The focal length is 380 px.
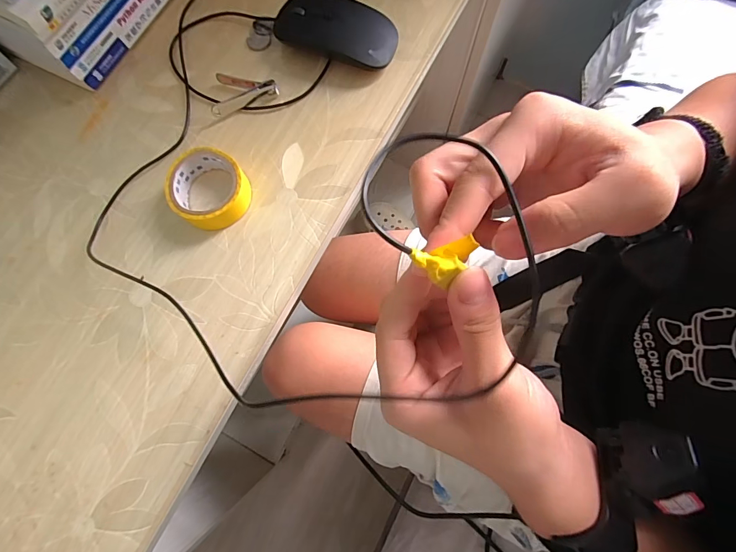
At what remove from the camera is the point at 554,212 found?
15.2 cm

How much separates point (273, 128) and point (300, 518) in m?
0.91

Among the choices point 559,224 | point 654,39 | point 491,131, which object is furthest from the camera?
point 654,39

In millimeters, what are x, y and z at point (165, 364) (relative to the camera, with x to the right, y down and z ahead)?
(-151, 66, 282)

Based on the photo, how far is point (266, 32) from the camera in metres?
0.36

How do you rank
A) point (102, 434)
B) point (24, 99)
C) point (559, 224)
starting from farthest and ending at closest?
point (24, 99) > point (102, 434) > point (559, 224)

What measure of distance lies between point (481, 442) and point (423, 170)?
13.2 cm

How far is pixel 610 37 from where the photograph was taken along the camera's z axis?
693 mm

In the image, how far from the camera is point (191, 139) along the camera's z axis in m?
0.33

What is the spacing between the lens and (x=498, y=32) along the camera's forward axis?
3.397ft

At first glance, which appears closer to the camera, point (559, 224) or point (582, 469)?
point (559, 224)

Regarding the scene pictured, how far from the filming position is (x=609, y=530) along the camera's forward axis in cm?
19.6

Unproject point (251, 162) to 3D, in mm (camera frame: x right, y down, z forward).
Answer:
(-99, -96, 322)

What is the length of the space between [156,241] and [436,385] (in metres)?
0.25

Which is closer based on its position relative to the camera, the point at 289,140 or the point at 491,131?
the point at 491,131

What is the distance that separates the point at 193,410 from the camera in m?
0.27

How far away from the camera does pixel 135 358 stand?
28.4cm

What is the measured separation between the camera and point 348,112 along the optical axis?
334 mm

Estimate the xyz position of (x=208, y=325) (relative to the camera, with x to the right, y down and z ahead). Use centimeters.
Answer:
(-12.2, 3.8, 28.9)

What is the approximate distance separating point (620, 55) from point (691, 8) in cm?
10.8

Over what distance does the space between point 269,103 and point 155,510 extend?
328 mm

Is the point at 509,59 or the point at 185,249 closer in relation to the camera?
the point at 185,249

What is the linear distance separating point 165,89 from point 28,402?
0.28 metres
